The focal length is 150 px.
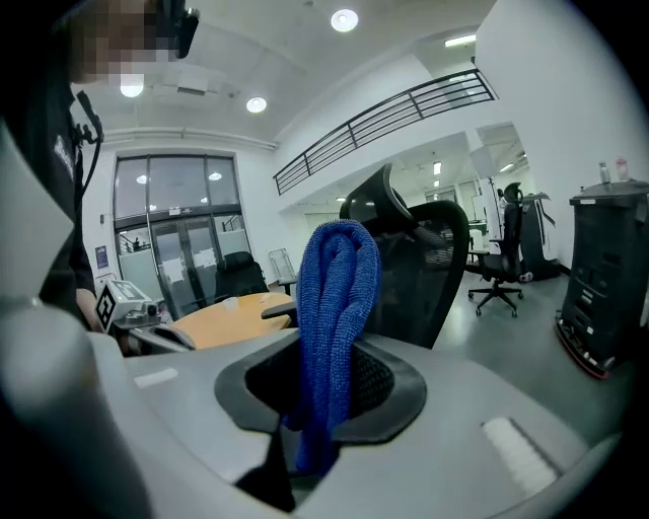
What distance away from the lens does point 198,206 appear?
3365mm

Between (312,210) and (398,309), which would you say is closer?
(398,309)

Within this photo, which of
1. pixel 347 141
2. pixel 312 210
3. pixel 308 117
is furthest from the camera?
pixel 312 210

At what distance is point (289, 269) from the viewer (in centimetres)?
490.4

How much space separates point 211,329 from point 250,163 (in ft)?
17.200

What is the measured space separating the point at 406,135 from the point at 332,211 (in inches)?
194.81

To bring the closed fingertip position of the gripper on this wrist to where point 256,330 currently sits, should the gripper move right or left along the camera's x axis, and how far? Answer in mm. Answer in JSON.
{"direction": "left", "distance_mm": 305}

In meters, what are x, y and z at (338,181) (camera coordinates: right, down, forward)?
(0.351, -1.782, 3.644)

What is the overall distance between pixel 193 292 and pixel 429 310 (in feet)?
15.058

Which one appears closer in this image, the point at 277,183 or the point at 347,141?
the point at 347,141

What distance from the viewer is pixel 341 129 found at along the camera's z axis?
122.19 inches

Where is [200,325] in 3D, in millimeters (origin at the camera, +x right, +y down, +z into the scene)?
(-761, 451, 735)

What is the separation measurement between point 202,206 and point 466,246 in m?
4.996

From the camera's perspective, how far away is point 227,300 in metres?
1.006

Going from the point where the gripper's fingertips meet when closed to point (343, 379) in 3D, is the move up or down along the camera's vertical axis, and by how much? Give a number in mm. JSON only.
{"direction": "down", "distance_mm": 20}

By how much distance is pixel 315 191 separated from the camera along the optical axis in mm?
4000

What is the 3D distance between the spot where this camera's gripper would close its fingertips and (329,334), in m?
0.026

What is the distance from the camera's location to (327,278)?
0.322ft

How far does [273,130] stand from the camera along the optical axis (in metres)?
4.110

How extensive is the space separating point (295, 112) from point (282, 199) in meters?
2.793

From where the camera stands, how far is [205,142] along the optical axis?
3158 millimetres

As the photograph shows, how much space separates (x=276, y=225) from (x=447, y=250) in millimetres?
5055

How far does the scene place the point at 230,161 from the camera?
4.110 m

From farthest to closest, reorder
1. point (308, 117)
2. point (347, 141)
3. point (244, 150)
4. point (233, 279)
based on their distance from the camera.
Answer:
1. point (244, 150)
2. point (308, 117)
3. point (347, 141)
4. point (233, 279)

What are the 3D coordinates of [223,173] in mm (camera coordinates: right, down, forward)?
(-3124, -2450, 3944)

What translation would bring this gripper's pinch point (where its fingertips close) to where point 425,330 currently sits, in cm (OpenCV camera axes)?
(22.7, 11.8, 17.0)

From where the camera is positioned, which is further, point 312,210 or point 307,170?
point 312,210
